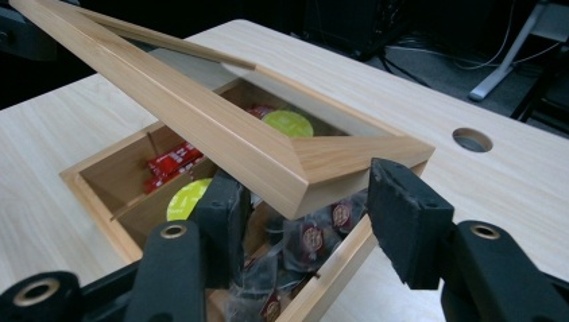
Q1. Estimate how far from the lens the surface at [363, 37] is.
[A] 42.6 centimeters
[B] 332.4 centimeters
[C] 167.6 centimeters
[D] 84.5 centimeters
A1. C

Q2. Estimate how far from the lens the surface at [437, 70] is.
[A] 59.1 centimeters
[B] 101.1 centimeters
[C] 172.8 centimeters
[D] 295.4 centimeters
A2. C

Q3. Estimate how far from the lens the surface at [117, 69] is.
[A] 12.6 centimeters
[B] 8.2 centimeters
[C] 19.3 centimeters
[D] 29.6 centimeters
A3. A

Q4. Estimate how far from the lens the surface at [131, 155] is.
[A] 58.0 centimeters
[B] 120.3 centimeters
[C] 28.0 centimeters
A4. C

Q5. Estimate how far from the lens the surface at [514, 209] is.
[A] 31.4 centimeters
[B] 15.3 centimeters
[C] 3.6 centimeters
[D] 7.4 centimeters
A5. A

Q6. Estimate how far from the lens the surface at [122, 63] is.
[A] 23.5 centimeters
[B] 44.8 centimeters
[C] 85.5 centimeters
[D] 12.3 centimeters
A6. D

